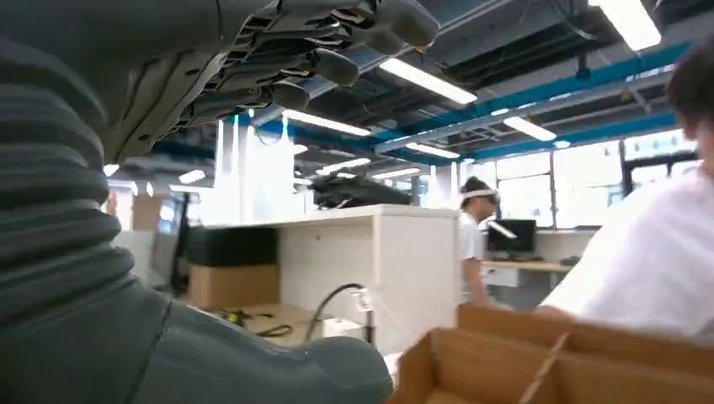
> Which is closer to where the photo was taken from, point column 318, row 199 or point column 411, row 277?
point column 411, row 277
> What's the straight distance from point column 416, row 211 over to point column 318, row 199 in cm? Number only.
22.1
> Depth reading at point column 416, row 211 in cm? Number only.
58.0
